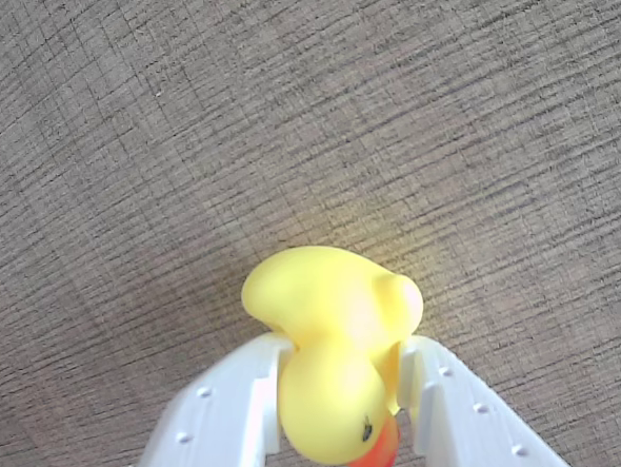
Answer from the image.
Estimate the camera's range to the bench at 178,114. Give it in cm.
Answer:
10.5 centimetres
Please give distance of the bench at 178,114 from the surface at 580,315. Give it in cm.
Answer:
8.9 centimetres
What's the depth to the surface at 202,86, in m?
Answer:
0.102 metres
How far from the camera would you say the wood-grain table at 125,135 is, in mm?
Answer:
109 millimetres
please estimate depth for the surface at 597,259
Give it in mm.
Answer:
100 millimetres
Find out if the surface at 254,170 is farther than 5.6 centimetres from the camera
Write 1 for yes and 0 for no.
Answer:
1
